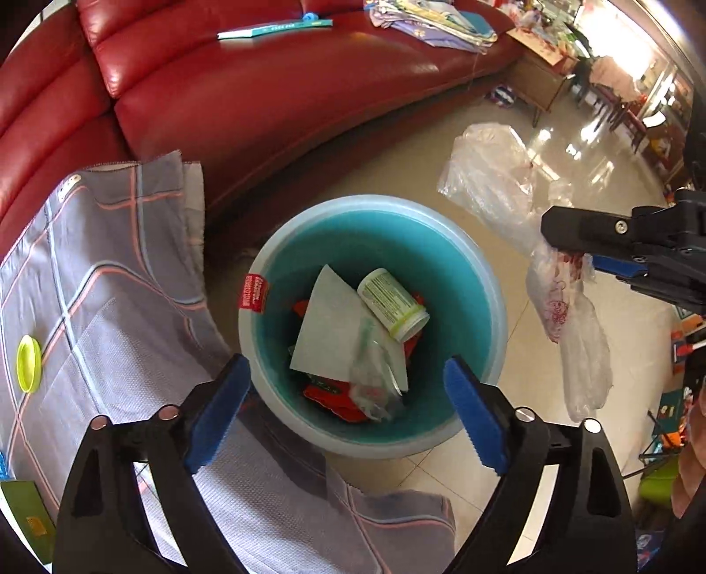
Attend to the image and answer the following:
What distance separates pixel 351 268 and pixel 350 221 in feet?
0.31

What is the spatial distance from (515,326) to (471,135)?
0.74 meters

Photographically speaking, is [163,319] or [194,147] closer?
[163,319]

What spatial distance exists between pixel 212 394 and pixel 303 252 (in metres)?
0.20

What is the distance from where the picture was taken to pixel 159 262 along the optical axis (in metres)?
0.29

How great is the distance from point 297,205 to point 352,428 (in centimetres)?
51.4

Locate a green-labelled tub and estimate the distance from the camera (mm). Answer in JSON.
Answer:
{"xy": [393, 305], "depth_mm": 317}

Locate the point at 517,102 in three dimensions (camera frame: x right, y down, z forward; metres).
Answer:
(1.148, -1.235, 1.224)

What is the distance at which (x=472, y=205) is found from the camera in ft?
0.36

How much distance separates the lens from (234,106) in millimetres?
340

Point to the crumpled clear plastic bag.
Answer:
[499,194]

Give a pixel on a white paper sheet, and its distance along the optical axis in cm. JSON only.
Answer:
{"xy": [329, 327], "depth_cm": 29.3}

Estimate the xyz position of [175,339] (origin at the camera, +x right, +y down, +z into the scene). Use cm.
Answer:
(-14.1, 4.4, 19.0)

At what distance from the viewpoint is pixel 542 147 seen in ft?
3.49

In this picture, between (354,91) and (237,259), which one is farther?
(237,259)

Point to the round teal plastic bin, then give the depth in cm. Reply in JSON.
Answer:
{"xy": [479, 283], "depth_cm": 24.1}

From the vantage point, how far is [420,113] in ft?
2.18

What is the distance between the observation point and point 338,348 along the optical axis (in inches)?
11.05

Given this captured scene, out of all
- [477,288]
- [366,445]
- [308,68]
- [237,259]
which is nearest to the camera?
[366,445]

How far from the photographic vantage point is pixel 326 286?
324 millimetres

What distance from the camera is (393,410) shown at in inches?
10.77
